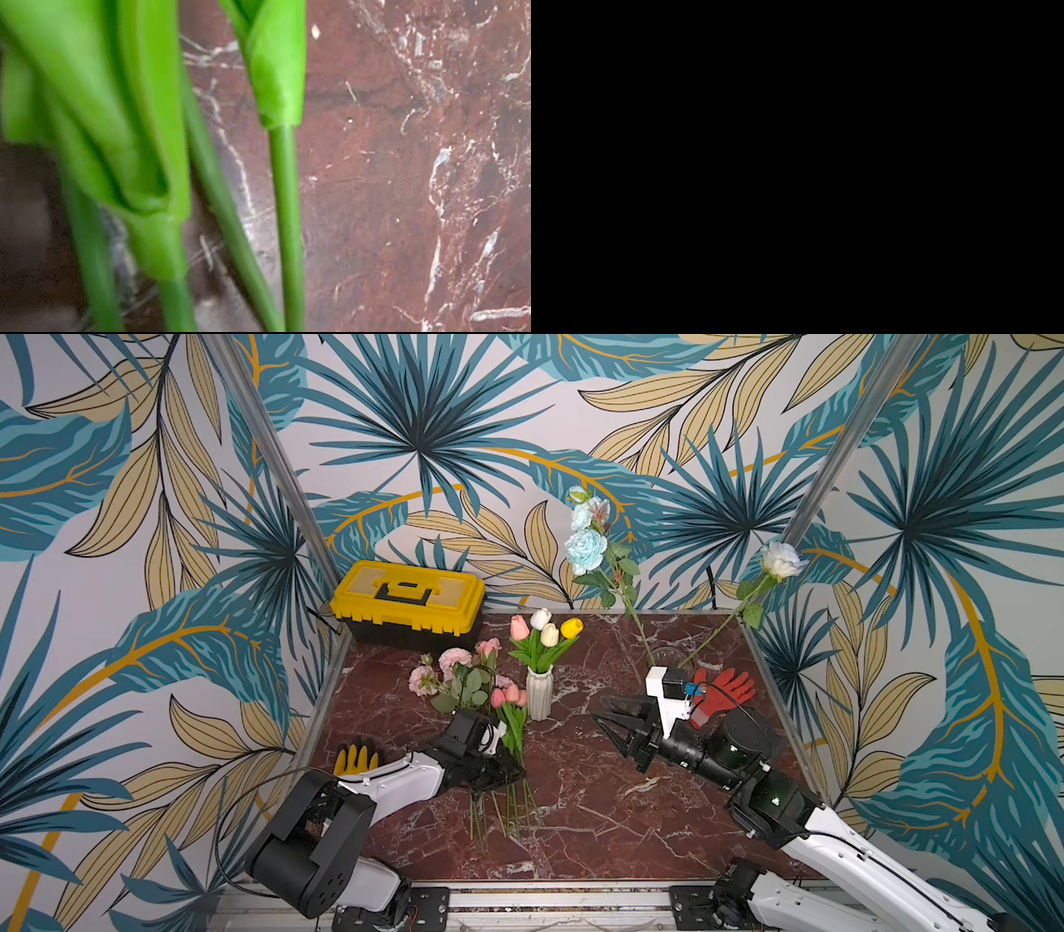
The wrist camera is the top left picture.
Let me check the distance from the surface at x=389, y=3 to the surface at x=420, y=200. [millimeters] 67
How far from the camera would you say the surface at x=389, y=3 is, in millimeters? 129
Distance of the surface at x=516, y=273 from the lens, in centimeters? 21.9
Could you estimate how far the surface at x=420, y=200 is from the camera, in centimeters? 15.7
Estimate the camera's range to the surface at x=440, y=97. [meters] 0.153
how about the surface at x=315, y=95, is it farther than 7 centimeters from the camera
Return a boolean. True
